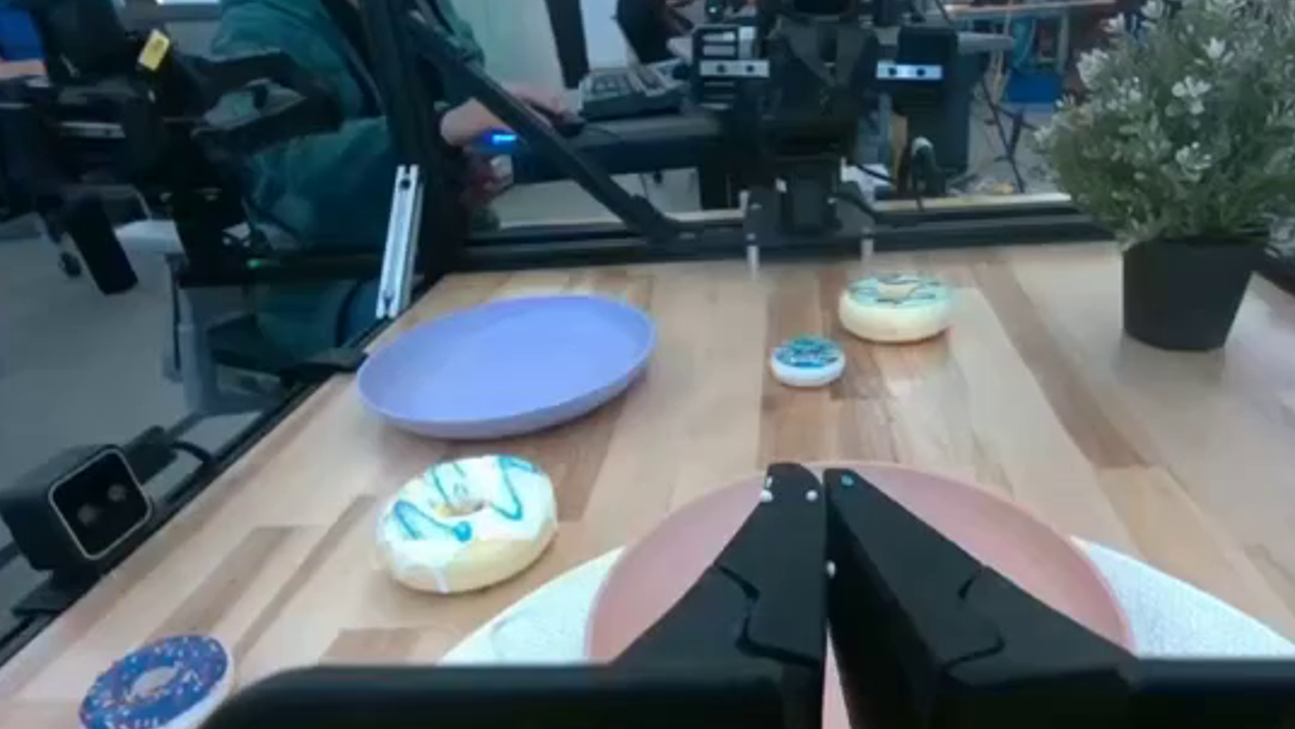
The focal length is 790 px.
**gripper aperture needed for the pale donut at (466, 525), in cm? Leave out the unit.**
7.8

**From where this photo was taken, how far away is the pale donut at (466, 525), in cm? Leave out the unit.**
34.9

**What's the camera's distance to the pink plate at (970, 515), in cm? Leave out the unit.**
34.6

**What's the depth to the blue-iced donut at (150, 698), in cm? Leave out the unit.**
28.8

